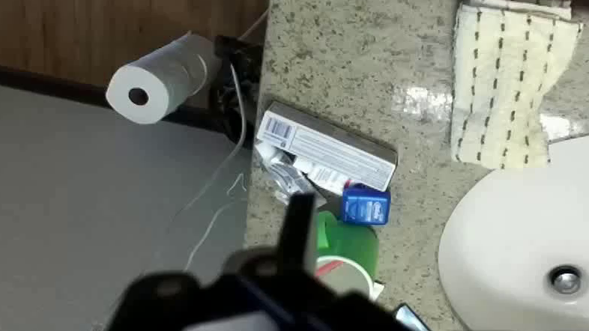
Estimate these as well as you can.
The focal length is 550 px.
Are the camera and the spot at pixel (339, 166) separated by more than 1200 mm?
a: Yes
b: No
b
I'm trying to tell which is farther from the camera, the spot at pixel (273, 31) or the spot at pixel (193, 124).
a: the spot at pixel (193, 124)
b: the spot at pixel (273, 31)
a
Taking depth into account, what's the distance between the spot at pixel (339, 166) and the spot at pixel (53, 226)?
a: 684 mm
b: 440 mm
a
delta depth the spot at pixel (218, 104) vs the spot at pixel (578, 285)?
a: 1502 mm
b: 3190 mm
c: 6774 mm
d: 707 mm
d
